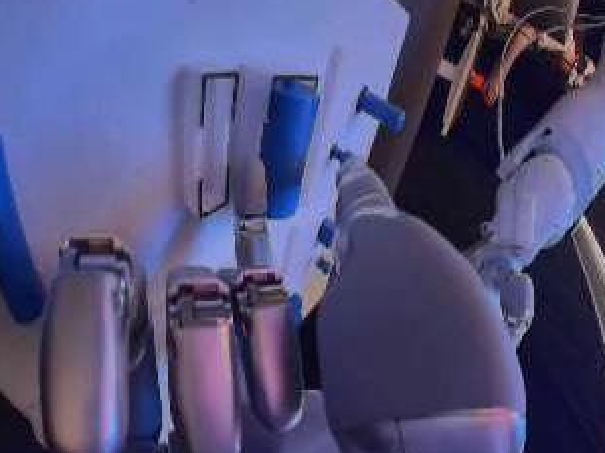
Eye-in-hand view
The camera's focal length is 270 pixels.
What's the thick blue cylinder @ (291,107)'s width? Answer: 2.3 centimeters
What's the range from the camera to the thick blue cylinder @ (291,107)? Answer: 12.3 centimeters
